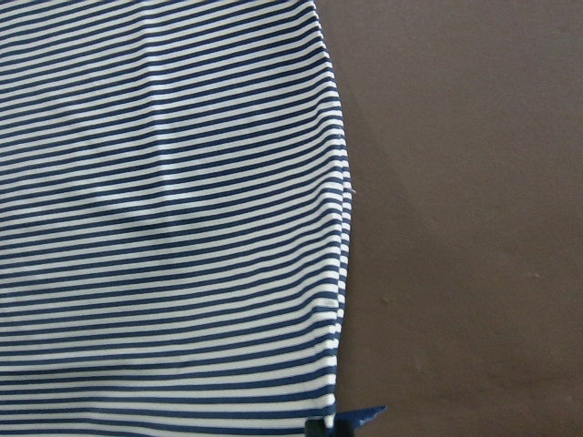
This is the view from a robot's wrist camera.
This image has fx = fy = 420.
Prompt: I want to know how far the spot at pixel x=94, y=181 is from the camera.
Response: Approximately 267 mm

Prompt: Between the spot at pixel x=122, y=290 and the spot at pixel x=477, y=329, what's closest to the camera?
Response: The spot at pixel x=477, y=329

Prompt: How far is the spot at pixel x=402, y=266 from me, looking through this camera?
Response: Approximately 226 mm

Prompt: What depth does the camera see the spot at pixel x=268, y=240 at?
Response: Approximately 241 mm

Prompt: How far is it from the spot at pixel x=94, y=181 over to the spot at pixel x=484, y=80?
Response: Approximately 238 mm

